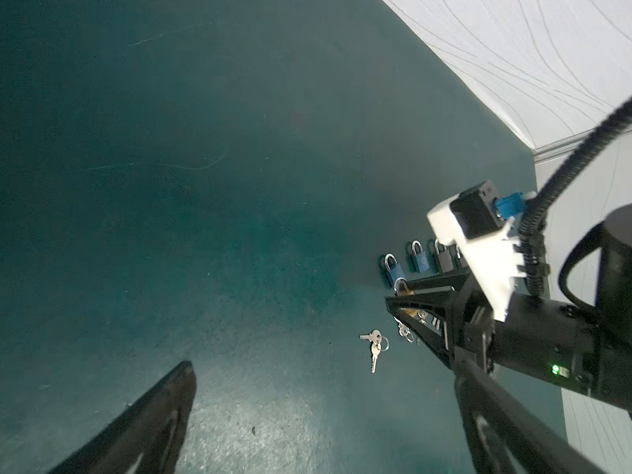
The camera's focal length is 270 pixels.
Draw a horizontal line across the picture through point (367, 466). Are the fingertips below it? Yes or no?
No.
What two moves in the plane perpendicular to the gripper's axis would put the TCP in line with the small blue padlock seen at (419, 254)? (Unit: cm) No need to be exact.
It's 14 cm right and 12 cm down.
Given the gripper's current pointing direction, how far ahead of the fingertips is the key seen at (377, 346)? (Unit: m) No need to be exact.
About 0.17 m.
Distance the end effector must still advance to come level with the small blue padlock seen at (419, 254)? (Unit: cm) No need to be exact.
Roughly 27 cm ahead of the tips.
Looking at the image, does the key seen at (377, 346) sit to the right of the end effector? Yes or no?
Yes
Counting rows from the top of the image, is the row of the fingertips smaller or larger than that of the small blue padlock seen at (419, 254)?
The row number is larger for the fingertips.
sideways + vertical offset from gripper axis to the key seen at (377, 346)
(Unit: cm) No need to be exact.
Shift 7 cm right and 18 cm down.
